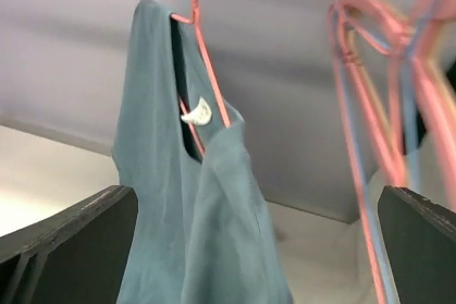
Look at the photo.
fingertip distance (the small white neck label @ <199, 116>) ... 253 mm
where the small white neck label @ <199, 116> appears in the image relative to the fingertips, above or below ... above
